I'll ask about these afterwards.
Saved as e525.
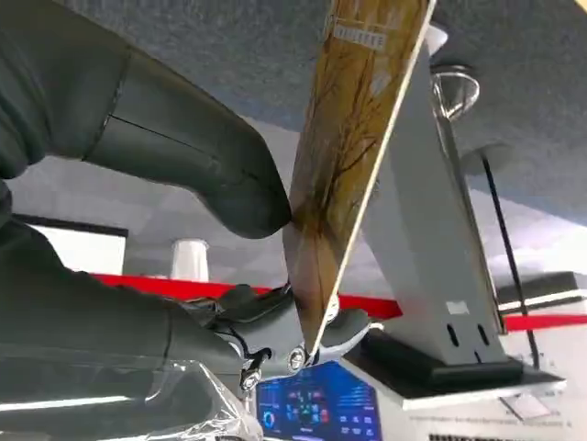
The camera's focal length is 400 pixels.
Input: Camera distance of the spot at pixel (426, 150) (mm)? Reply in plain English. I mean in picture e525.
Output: Relative to the camera, the spot at pixel (426, 150) sits at a depth of 1084 millimetres.
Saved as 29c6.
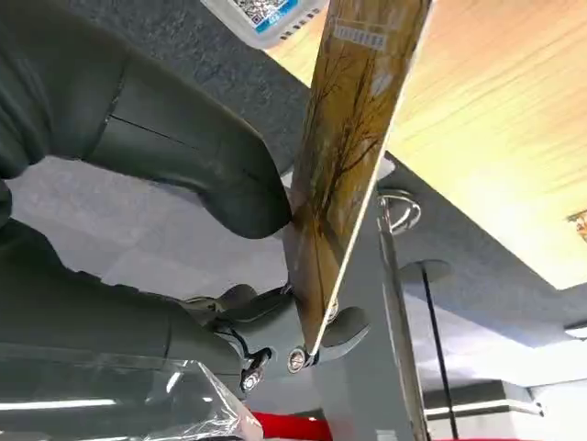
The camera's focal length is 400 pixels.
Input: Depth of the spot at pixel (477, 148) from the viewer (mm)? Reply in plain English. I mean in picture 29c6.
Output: Relative to the camera, the spot at pixel (477, 148) sits at a depth of 273 millimetres.
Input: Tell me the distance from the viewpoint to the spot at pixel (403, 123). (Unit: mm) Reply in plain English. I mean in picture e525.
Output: By my estimate, the spot at pixel (403, 123) is 1090 millimetres from the camera.
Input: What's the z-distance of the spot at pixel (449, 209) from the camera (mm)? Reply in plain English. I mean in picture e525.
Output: Relative to the camera, the spot at pixel (449, 209) sits at a depth of 1040 millimetres.
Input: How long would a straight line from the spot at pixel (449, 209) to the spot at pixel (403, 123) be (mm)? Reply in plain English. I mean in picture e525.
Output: The estimated distance from the spot at pixel (403, 123) to the spot at pixel (449, 209) is 263 millimetres.
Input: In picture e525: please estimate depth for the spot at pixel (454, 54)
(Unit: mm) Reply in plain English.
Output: The spot at pixel (454, 54) is at a depth of 1349 millimetres.
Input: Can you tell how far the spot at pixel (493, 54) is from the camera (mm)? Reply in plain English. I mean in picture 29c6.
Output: The spot at pixel (493, 54) lies at roughly 215 millimetres from the camera.
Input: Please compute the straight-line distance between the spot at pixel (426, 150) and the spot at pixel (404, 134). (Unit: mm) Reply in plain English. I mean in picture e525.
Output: As the crow flies, the spot at pixel (426, 150) to the spot at pixel (404, 134) is 72 millimetres.
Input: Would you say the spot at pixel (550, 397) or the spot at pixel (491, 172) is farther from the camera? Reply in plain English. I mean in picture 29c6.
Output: For the spot at pixel (550, 397) versus the spot at pixel (491, 172), the deeper object is the spot at pixel (550, 397).
